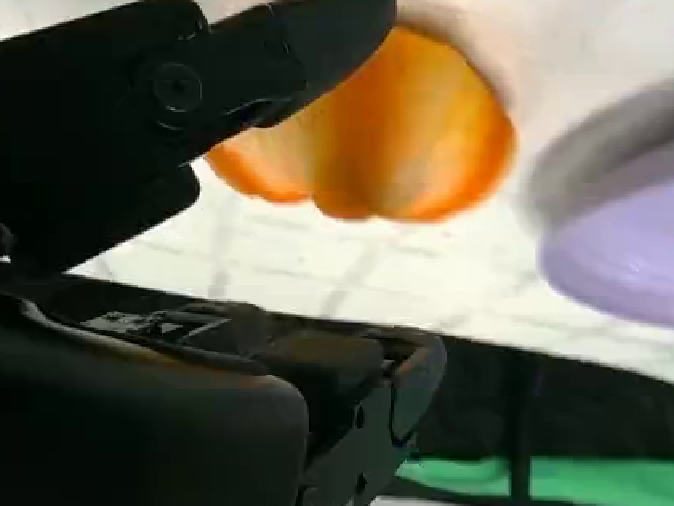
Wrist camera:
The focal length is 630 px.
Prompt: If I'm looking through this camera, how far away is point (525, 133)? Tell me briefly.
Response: 23.2cm.

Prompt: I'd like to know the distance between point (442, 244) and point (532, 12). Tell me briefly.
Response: I'd say 17.9cm.

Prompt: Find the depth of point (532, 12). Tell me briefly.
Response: Around 17.5cm.

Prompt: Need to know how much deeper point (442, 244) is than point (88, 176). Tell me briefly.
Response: My estimate is 26.9cm.

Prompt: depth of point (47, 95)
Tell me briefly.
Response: 7.2cm from the camera.

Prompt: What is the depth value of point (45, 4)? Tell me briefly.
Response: About 19.4cm.

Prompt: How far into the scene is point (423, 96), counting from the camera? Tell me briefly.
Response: Roughly 18.2cm.

